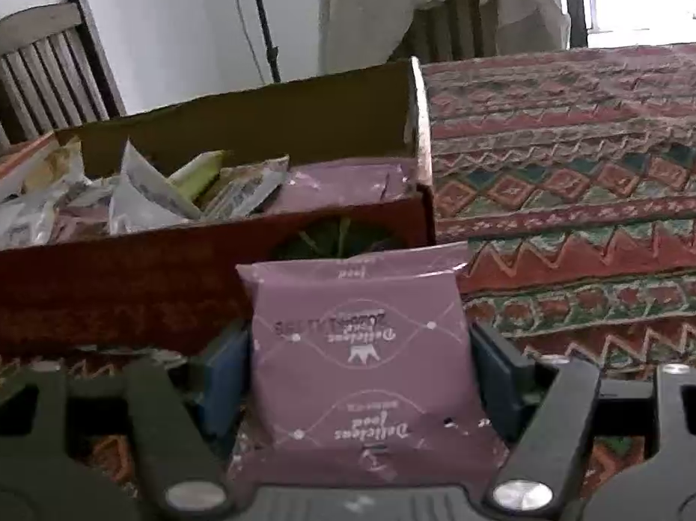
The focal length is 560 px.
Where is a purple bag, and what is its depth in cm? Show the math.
Pixel: (366, 392)
Edge pixels: (252, 360), (473, 366)
Size in the image = sqrt((473 - 252)**2 + (366 - 360)**2) = 221 px
Real size ~ 4.9 cm
Distance = focal length * real size / size in the image = 560 * 4.9 / 221 = 12.4 cm
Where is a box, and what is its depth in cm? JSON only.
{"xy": [166, 288], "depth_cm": 23.1}
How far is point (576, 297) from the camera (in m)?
0.239
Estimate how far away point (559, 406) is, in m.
0.078
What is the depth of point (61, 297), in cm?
23.9
